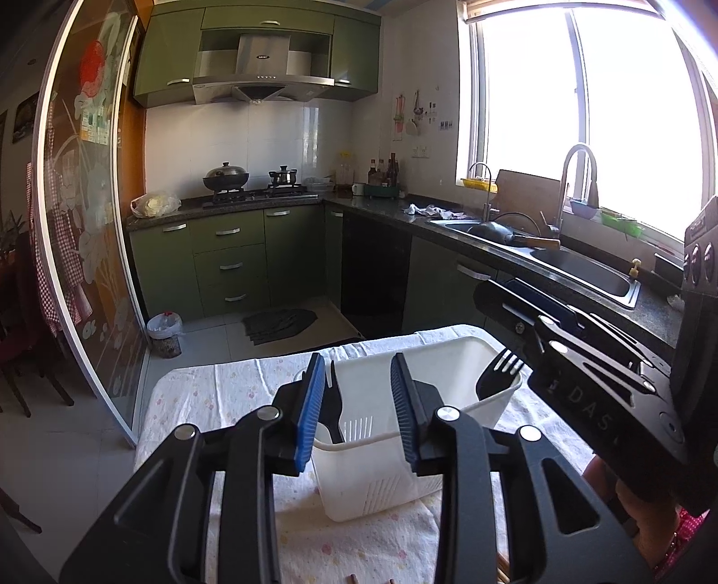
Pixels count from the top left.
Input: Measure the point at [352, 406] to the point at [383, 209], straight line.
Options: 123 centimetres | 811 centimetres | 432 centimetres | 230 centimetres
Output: 123 centimetres
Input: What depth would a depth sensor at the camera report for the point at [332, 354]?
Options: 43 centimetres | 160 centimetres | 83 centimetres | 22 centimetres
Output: 43 centimetres
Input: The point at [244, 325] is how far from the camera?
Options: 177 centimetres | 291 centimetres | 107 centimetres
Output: 177 centimetres
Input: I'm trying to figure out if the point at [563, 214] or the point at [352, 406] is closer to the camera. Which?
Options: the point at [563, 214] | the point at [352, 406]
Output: the point at [352, 406]
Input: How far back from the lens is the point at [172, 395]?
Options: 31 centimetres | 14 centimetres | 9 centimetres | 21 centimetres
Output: 31 centimetres
